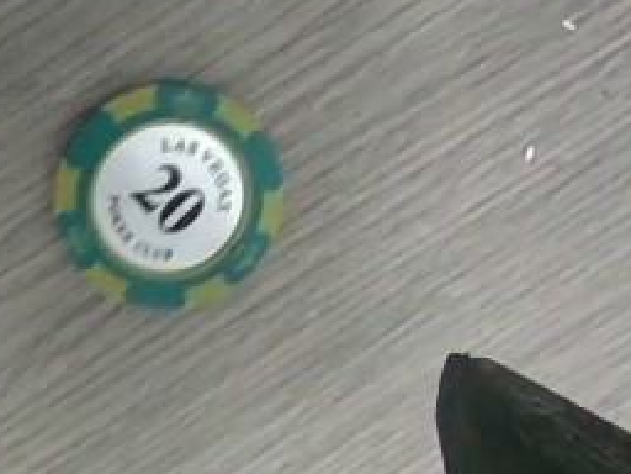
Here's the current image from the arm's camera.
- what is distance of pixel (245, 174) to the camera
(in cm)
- approximately 18.4 centimetres
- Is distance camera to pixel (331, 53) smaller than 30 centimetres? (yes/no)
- yes
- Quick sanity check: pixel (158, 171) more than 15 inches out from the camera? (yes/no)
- no
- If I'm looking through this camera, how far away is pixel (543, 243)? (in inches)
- approximately 8.2 inches
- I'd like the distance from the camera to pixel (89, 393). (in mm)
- approximately 191 millimetres
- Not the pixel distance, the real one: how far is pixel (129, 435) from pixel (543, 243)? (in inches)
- approximately 3.4 inches
